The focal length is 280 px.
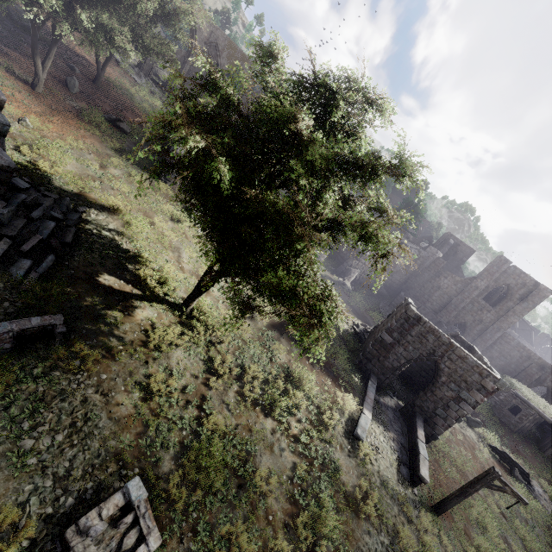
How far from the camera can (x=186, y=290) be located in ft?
41.3

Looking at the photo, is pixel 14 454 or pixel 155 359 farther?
pixel 155 359

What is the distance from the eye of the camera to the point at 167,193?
17.9 metres

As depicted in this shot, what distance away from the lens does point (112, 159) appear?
1593cm

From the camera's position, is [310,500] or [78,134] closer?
[310,500]

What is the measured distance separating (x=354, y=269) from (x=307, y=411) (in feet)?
67.0

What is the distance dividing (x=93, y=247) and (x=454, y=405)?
63.7ft

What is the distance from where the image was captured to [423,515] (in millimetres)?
11156

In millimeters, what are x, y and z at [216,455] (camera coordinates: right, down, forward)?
(-1726, 5177, 7945)

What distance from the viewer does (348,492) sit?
9.62 metres

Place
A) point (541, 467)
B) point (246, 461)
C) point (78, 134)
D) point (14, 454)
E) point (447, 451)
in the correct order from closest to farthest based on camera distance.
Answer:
point (14, 454) → point (246, 461) → point (78, 134) → point (447, 451) → point (541, 467)

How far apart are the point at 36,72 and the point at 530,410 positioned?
140ft

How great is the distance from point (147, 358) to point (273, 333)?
669 centimetres

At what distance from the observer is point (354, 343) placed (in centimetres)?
1956

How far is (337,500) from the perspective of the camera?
9258 mm

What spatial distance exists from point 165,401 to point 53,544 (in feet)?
11.4

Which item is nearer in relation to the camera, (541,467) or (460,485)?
(460,485)

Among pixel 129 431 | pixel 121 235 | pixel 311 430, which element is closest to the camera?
pixel 129 431

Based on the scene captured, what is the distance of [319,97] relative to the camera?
7.00 m

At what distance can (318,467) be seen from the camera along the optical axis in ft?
32.3

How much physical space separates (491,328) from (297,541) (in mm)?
33357

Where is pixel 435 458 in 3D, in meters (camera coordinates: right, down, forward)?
(9.29, 10.60, 16.03)

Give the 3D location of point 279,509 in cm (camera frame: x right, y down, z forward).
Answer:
(11, 689, 815)
